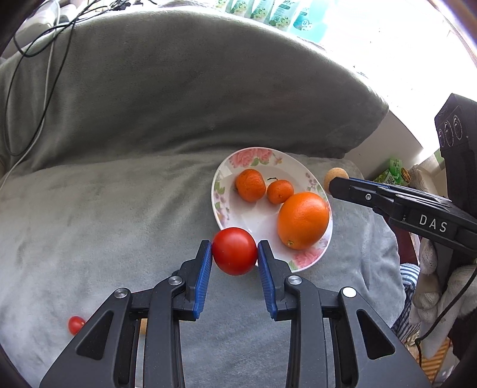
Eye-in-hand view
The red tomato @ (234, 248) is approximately 2.8 centimetres in width.
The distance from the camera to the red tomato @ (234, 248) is 10.9 centimetres.
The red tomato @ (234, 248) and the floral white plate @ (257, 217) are 13.1 centimetres apart.
